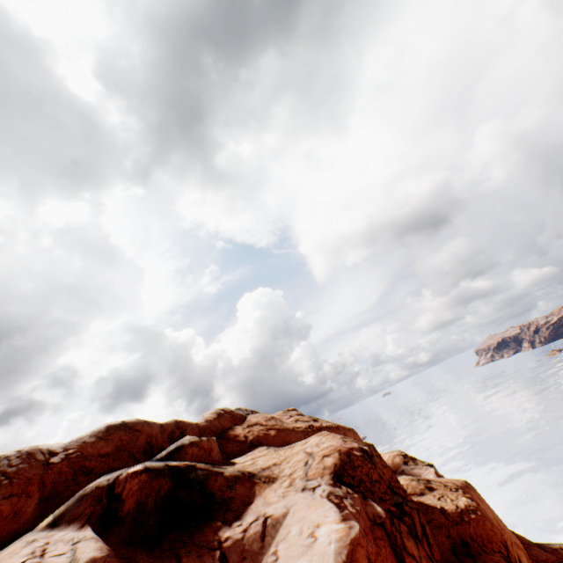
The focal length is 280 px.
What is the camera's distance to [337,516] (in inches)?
539

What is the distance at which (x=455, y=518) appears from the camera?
20.7m

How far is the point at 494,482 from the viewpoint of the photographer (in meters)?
55.8

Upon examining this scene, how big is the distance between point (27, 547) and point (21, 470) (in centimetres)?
724

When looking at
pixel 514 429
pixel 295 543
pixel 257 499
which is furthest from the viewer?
pixel 514 429

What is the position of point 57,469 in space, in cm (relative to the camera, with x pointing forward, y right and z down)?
(1872, -1489, 1249)

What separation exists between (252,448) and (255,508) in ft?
40.3

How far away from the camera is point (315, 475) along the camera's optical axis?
18.1 meters

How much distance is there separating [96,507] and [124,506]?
4.69 feet

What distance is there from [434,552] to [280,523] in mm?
9987

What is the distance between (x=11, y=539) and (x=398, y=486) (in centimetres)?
2469

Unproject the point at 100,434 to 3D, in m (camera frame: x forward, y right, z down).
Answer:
(21.75, -13.97, 11.79)

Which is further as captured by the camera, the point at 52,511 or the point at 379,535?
the point at 52,511

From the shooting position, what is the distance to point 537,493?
154 ft

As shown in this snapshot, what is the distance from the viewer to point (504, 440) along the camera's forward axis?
7194cm

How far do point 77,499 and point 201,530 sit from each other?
24.1 feet

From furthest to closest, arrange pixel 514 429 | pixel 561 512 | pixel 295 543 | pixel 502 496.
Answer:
pixel 514 429, pixel 502 496, pixel 561 512, pixel 295 543

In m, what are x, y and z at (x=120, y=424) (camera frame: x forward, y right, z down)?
(23.06, -13.22, 11.71)

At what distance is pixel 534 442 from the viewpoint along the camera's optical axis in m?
63.3

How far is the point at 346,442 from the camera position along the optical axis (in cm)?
2198

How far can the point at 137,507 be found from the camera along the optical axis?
51.8 ft

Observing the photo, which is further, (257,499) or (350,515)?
(257,499)

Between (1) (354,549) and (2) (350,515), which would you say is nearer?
(1) (354,549)
